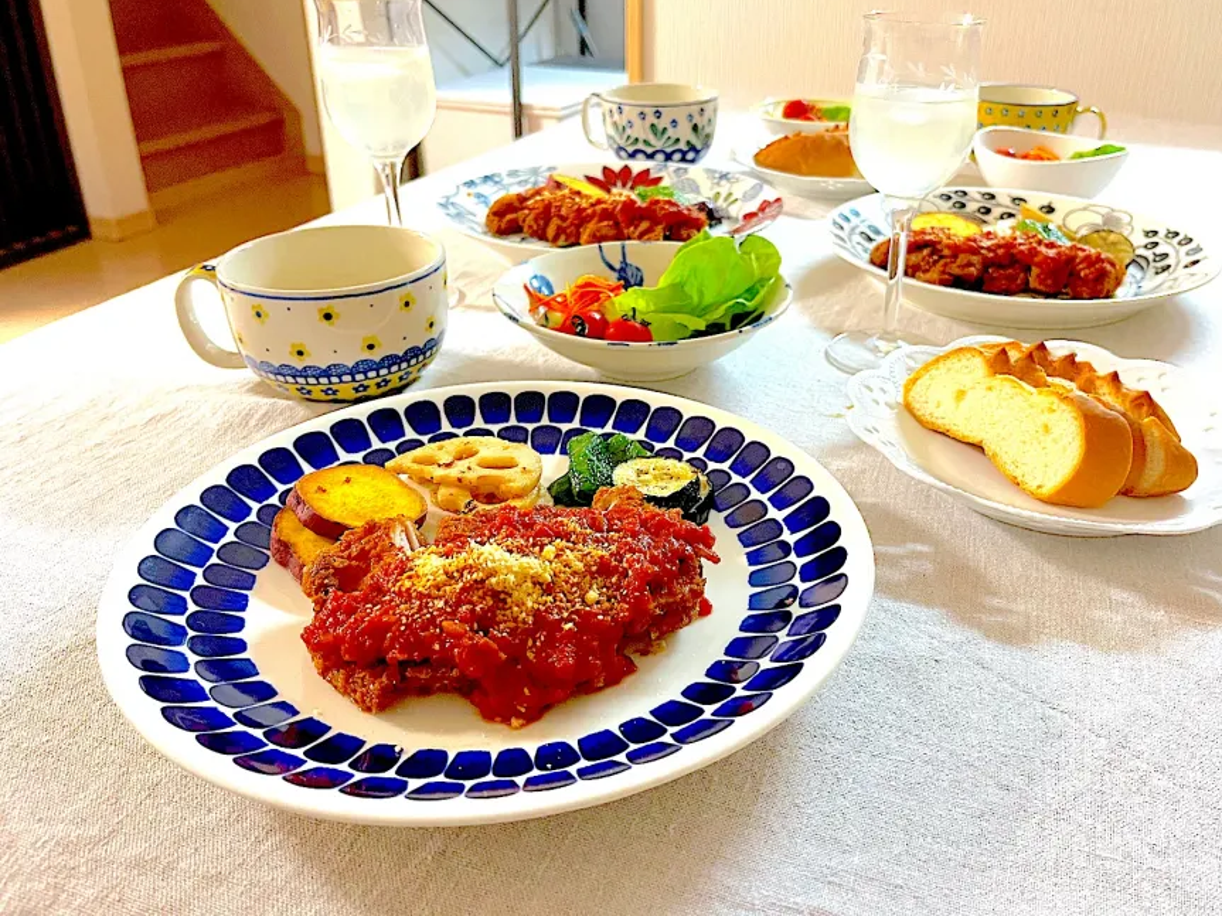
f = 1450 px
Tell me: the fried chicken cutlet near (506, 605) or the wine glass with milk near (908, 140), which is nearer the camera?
the fried chicken cutlet

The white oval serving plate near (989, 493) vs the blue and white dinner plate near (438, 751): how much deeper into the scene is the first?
0.141 m

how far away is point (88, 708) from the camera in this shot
0.506 m

